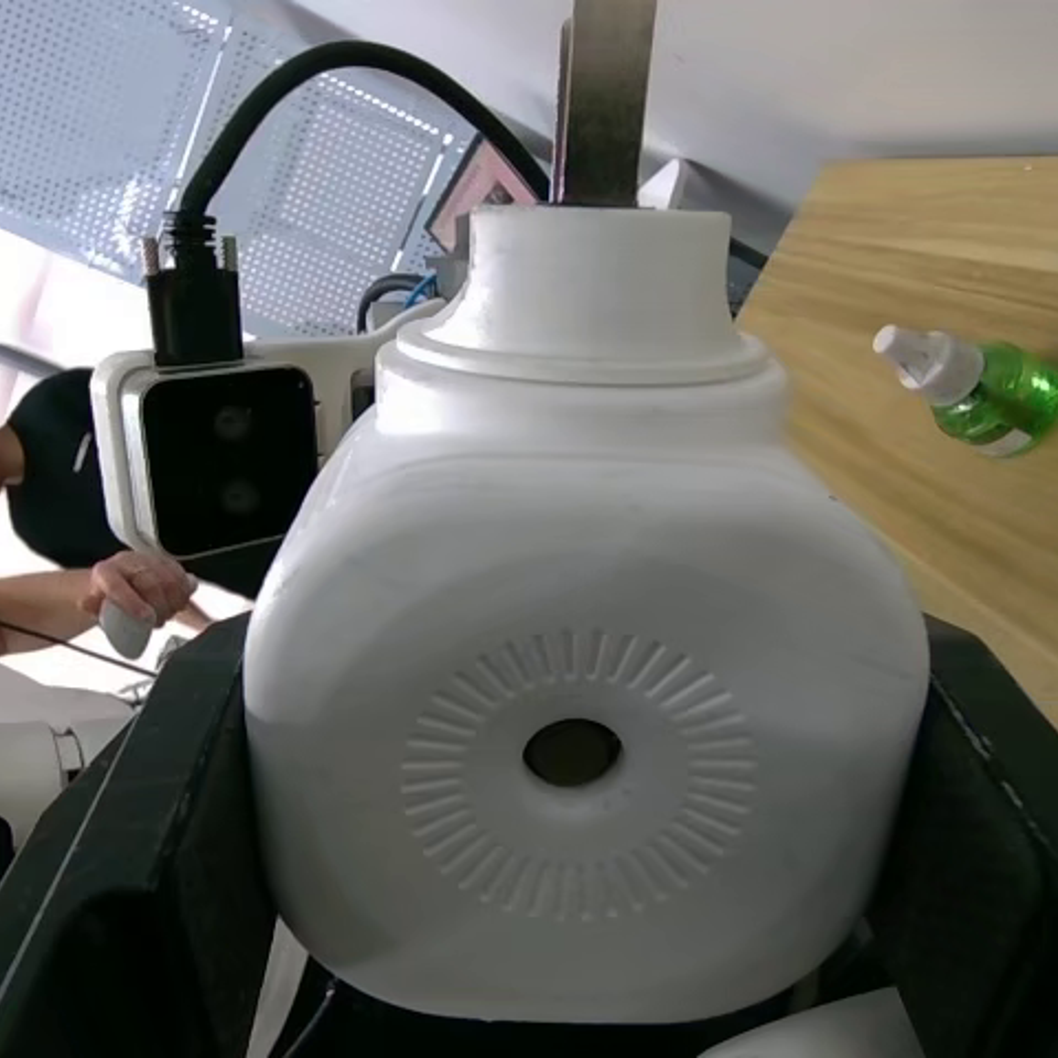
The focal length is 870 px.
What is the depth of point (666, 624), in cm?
6.7
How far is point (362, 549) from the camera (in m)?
0.065
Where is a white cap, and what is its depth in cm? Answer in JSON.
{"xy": [940, 364], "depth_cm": 37.6}
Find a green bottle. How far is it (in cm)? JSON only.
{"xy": [997, 397], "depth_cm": 37.4}
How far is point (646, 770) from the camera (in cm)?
7.3
